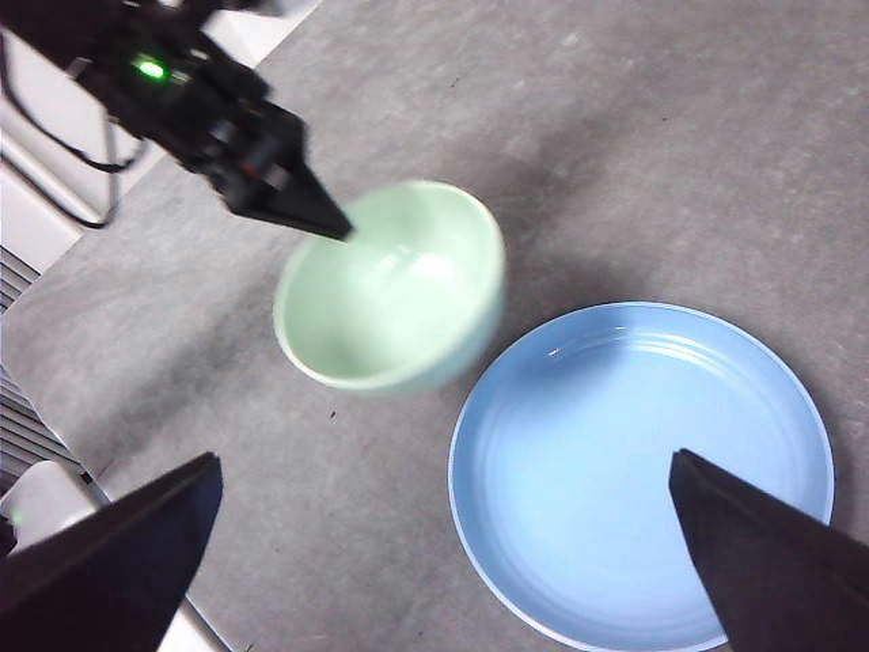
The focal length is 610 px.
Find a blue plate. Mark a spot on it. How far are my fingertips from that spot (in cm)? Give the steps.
Where the fingertips would meet: at (450, 470), depth ≈ 12.3 cm
Blue plate: at (638, 467), depth ≈ 34.8 cm
Forward = object depth − fingertip depth = 34.8 − 12.3 = 22.5 cm
Right of the fingertips ≈ 10.9 cm
Down from the fingertips ≈ 5.2 cm
Distance = √(forward² + right² + down²) = √(22.5² + 10.9² + 5.2²) = 25.5 cm
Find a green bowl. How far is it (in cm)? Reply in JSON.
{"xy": [393, 291], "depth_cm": 41.3}
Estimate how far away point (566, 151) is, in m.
0.522
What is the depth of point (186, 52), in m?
0.304
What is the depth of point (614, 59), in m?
0.568
